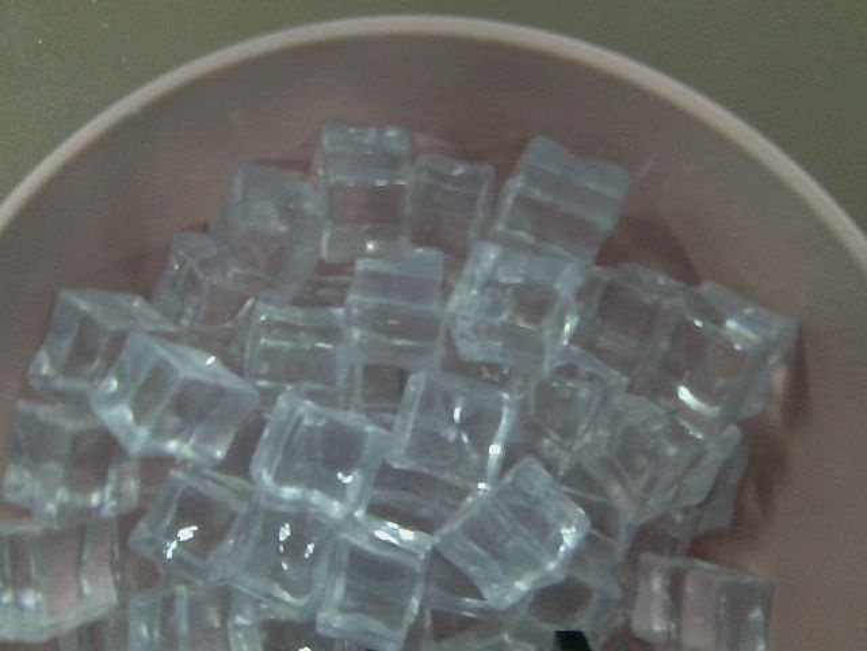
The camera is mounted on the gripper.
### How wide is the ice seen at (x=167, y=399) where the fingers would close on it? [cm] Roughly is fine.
3 centimeters

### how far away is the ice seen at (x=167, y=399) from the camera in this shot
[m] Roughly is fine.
0.14 meters

